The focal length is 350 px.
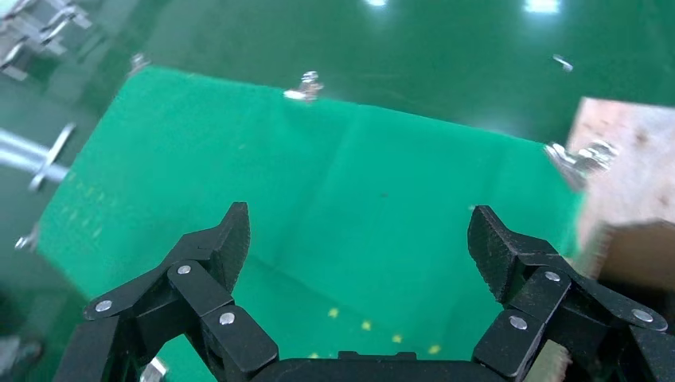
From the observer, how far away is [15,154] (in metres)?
2.474

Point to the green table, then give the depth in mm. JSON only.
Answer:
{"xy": [334, 206], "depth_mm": 577}

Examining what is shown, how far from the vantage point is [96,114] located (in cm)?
223.3

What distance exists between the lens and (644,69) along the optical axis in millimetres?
442

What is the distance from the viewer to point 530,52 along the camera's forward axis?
516 millimetres

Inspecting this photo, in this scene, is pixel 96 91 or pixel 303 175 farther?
pixel 96 91

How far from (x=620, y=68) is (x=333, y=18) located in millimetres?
495

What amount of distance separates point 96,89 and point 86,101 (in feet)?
0.382

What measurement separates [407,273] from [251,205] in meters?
0.326

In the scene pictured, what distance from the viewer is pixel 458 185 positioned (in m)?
0.500

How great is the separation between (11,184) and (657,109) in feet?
11.072

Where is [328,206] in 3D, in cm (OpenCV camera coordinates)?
(-1.9, 1.9, 58.2)

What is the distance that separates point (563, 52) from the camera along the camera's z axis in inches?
19.52

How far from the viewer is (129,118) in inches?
37.20

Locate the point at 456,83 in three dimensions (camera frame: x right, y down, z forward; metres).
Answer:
(0.187, -0.179, 0.555)

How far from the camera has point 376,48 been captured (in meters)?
0.633

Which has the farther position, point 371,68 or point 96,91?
point 96,91

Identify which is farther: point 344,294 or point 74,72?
point 74,72
